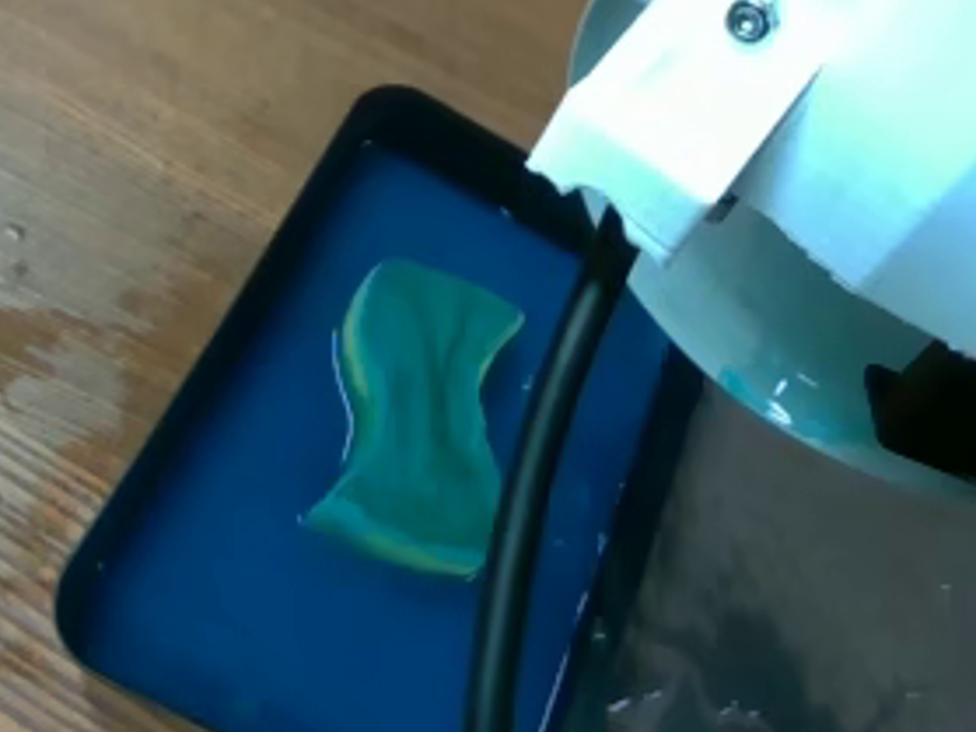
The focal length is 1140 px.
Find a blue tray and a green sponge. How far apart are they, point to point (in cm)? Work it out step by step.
Blue tray: pixel (278, 635), depth ≈ 40.5 cm
Green sponge: pixel (411, 499), depth ≈ 41.7 cm
Gap in the image plane ≈ 6.6 cm
Depth gap = 41.7 − 40.5 = 1.2 cm
Total distance = √(gap in the image plane² + depth gap²) = √(6.6² + 1.2²) = 6.7 cm
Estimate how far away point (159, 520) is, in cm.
40.8
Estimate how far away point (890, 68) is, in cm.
12.3
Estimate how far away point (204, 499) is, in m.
0.417
